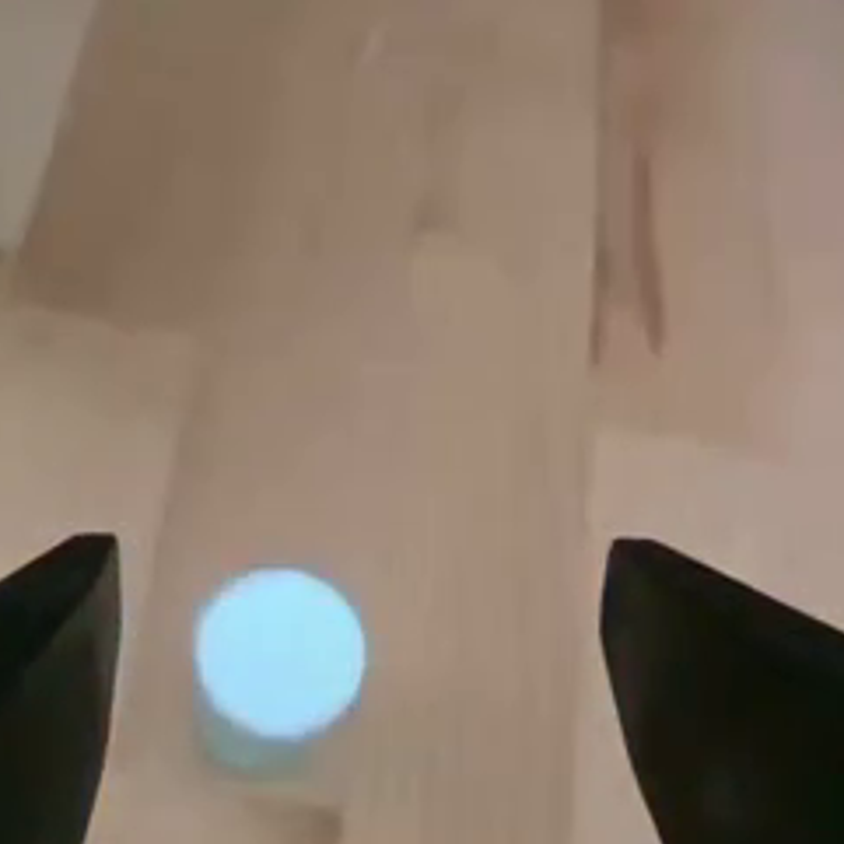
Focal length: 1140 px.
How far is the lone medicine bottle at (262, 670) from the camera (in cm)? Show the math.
Physical size ≈ 2.6 cm
Opposite edges: (197, 670), (362, 670)
Apparent size = 362 - 197 = 165 px
Depth = focal length × physical size / apparent size = 1140 × 2.6 / 165 = 18.0 cm
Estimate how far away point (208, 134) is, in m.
0.297
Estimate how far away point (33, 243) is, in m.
0.278
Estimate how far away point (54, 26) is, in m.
0.308
